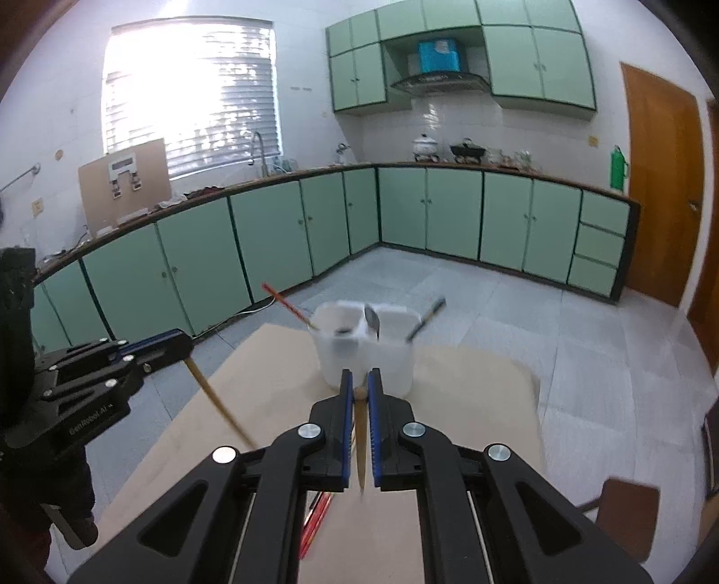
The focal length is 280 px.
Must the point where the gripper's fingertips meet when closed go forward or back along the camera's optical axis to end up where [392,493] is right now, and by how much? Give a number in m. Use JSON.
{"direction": "forward", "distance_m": 0.140}

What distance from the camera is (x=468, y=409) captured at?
368 mm

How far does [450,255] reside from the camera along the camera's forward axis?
7.101 ft

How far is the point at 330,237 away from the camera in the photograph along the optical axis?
1.983m

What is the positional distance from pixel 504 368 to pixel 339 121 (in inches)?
110.67

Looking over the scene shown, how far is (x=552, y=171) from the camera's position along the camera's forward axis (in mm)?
1676

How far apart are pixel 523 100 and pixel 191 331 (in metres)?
2.655

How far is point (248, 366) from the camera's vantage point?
0.490m

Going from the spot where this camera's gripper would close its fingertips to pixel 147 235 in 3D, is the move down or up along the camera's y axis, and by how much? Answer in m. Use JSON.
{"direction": "up", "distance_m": 0.373}

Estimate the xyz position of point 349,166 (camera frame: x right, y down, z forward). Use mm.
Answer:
(-76, -1074, 1947)

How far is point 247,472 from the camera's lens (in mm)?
62

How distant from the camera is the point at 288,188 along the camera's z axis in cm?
156.2

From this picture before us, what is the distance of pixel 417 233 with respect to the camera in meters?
2.264

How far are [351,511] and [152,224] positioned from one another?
4.580ft

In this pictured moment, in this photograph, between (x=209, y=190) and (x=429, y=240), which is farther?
(x=429, y=240)

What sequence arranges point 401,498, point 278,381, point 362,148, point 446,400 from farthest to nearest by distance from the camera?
point 362,148, point 278,381, point 446,400, point 401,498

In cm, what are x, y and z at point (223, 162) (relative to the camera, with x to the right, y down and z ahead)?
(-100.8, -106.1, 166.3)

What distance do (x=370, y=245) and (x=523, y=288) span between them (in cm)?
143.3

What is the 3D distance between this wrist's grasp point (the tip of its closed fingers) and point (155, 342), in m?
0.130

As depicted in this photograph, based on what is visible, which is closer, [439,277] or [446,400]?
[446,400]

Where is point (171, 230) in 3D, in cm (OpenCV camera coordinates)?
(-93.5, -37.5, 110.2)

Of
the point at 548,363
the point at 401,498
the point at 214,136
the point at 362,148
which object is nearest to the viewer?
the point at 401,498

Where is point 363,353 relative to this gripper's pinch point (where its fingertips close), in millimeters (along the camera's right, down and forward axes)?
(4, 30, 245)

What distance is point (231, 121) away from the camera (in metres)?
1.573

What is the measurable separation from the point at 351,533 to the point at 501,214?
6.631ft

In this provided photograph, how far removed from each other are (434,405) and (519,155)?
1931mm
